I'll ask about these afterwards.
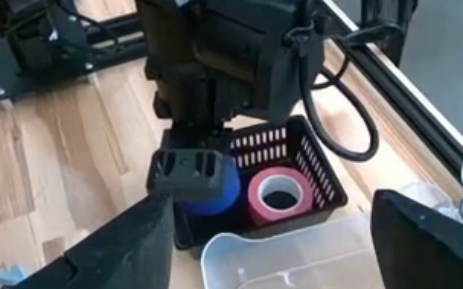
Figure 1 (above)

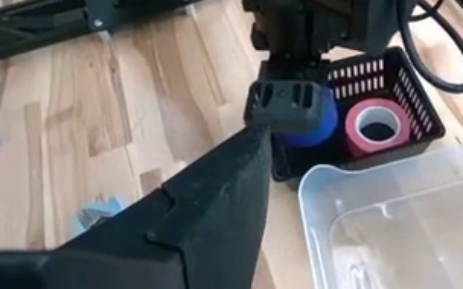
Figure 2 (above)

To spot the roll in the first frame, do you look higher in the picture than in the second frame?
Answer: no
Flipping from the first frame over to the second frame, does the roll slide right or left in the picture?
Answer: right
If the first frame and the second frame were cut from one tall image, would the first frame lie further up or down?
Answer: up
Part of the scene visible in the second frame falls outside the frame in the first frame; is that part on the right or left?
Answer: left
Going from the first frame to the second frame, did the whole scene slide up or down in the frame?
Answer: up
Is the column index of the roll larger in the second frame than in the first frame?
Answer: yes
